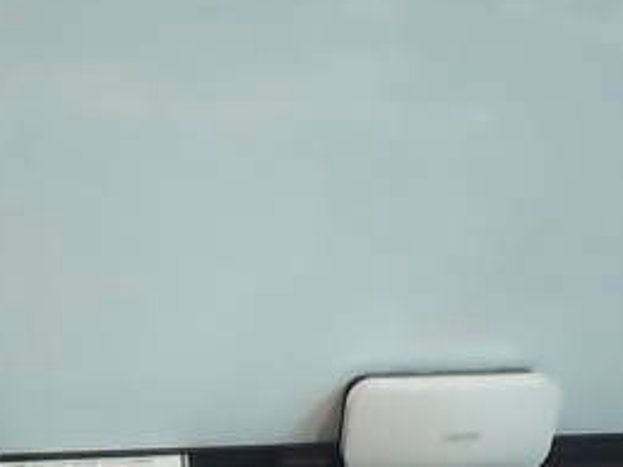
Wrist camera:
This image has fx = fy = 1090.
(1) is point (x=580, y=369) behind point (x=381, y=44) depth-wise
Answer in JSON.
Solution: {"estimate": true}
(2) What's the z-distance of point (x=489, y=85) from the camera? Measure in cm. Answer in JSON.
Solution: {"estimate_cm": 60.7}
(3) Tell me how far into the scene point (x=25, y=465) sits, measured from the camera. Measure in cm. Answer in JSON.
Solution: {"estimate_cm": 59.1}
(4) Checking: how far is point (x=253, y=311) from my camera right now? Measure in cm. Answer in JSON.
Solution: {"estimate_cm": 61.0}
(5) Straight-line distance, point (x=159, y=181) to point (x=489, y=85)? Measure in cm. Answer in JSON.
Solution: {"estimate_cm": 18.3}
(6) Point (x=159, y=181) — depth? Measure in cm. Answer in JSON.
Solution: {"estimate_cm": 57.0}
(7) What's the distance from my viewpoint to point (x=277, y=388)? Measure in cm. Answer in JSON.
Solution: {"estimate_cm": 63.2}
